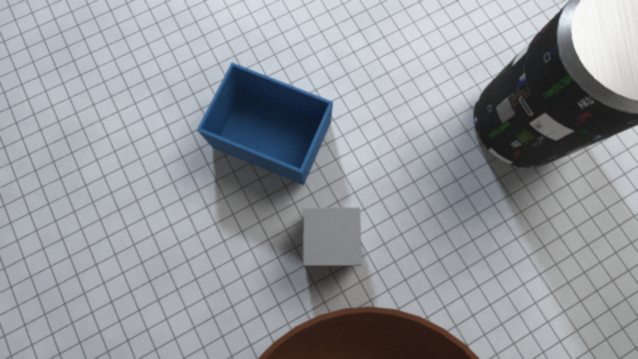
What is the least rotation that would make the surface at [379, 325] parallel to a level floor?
~55 deg

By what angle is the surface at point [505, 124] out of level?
~90 deg

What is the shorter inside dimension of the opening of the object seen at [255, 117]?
~5 cm

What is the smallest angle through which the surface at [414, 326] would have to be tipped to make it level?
~70 deg

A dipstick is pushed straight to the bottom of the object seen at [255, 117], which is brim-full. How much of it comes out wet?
~4 cm

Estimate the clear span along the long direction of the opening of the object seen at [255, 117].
~7 cm

